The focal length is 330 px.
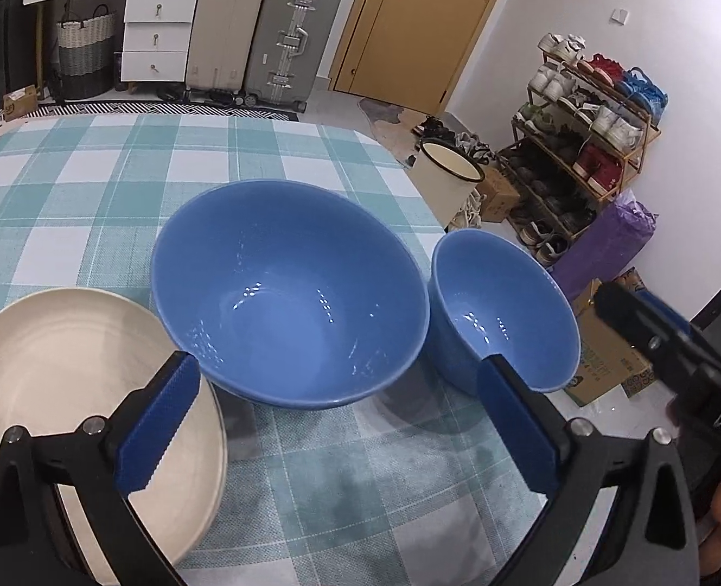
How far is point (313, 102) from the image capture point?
2010mm

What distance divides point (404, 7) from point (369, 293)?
102.95 inches

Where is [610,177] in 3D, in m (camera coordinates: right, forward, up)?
(1.301, 1.281, 0.540)

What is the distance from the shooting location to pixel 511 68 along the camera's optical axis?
1996 millimetres

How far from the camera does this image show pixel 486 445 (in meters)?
0.316

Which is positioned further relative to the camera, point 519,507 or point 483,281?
point 483,281

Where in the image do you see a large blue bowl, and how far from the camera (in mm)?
(287, 292), 313 mm

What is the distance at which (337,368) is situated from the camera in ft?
0.893

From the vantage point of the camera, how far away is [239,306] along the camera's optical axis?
28.4 centimetres

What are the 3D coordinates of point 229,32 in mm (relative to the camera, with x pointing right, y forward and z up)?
(-698, 1300, 1405)

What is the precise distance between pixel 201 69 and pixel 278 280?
186.6 centimetres

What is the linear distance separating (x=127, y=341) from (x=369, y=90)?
108.13 inches

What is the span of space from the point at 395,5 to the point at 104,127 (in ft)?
7.886

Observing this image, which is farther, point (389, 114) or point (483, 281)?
point (389, 114)

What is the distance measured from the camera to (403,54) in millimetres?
2154

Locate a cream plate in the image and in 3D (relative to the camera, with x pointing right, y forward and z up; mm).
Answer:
[70, 384], at (-235, 189, -85)

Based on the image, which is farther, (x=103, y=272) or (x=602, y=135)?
(x=602, y=135)

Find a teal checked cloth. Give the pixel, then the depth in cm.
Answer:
[140, 178], 36.5 cm

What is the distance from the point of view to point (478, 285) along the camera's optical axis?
39.4 cm

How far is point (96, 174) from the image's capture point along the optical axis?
33.8 centimetres

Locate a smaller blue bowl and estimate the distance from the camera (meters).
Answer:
[504,309], 0.390 meters
